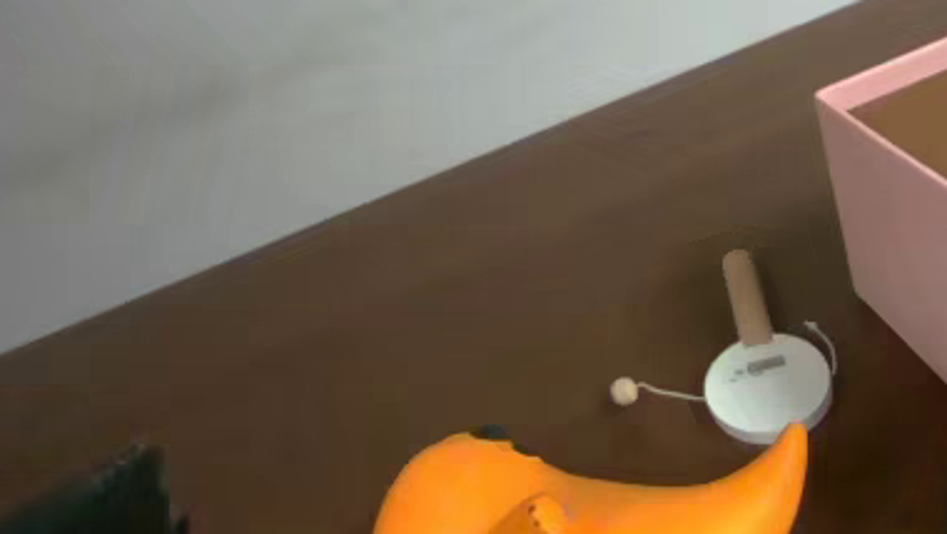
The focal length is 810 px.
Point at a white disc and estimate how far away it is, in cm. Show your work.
Location: (771, 380)
Edges: (709, 402), (831, 377)
Size in the image = √((831 − 709)² + (402 − 377)²) = 125 px
True size ≈ 4.9 cm
Distance = focal length × true size / size in the image = 810 × 4.9 / 125 = 31.8 cm
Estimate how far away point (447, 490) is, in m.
0.26
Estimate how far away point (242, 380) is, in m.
0.48
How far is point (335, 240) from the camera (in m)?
0.60
